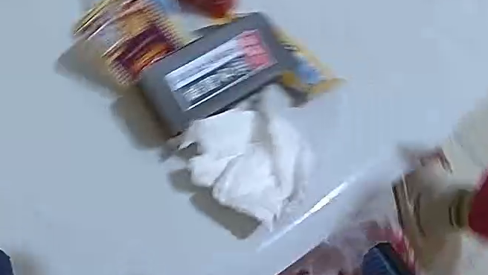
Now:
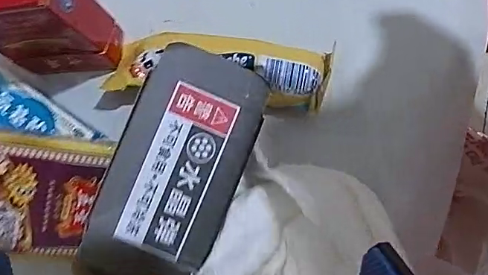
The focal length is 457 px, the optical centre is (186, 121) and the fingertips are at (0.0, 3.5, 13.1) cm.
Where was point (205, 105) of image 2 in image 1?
[254, 49]
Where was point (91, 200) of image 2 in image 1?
[159, 63]
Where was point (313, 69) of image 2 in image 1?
[324, 77]
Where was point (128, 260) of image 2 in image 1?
[162, 93]
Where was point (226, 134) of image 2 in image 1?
[254, 70]
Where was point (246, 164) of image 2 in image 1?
[254, 93]
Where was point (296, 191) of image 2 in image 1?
[274, 128]
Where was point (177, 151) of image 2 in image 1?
[225, 60]
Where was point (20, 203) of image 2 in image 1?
[127, 33]
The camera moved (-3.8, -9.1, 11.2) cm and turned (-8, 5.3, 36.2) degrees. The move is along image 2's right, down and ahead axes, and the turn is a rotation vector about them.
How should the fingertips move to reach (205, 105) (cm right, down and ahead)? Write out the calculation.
Same point in image 1: (254, 49)
Lens distortion: small
Without the rotation = (254, 49) rotated by (8, -5.3, -36.2) degrees = (138, -28)
Parallax in y = -28 - 105 = -133 px
Pixels from centre = -28 - 121 = -149 px
Depth = (focal length · move down - pixels from centre · move ahead) / parallax = (457 · (-9.1) - (-149) · 11.2) / (-133) = (-4158.7 - (-1668.8)) / (-133) = -2489.9 / (-133) = 18.7 cm
Right of the camera = (x - centre x) · depth / focal length = (205 - 186) · 18.7 / 457 = 0.8 cm
Down from the camera = (y - centre y) · depth / focal length = (105 - 121) · 18.7 / 457 = -0.7 cm
Offset = (right, down, depth) - fingertips = (0.8, -0.7, 18.7) - (0.0, 3.5, 13.1) = (0.8, -4.2, 5.6) cm
Would the fingertips close on that exact spot? no
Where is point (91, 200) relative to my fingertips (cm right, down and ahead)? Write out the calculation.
Same point in image 1: (159, 63)
Lens distortion: small
Without the rotation = (159, 63) rotated by (8, -5.3, -36.2) degrees = (68, 41)
Parallax in y = 41 - 200 = -159 px
Pixels from centre = 41 - 121 = -80 px
Depth = (focal length · move down - pixels from centre · move ahead) / parallax = (457 · (-9.1) - (-80) · 11.2) / (-159) = (-4158.7 - (-896)) / (-159) = -3262.7 / (-159) = 20.5 cm
Right of the camera = (x - centre x) · depth / focal length = (91 - 186) · 20.5 / 457 = -4.3 cm
Down from the camera = (y - centre y) · depth / focal length = (200 - 121) · 20.5 / 457 = 3.5 cm
Offset = (right, down, depth) - fingertips = (-4.3, 3.5, 20.5) - (0.0, 3.5, 13.1) = (-4.3, 0.0, 7.4) cm
Would the fingertips close on that exact spot? no
